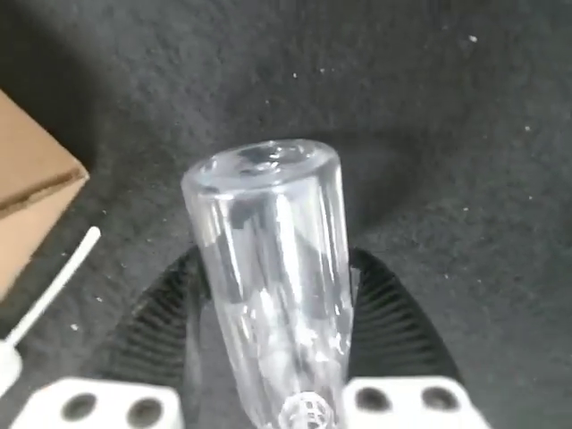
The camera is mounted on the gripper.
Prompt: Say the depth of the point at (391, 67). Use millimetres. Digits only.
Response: 115

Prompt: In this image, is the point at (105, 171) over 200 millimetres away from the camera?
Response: no

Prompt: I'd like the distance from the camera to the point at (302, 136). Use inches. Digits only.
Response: 5.0

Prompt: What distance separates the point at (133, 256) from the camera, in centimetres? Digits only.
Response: 16.1

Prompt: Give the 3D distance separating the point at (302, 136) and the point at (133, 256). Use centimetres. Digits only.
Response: 8.4

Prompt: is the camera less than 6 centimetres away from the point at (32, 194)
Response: no

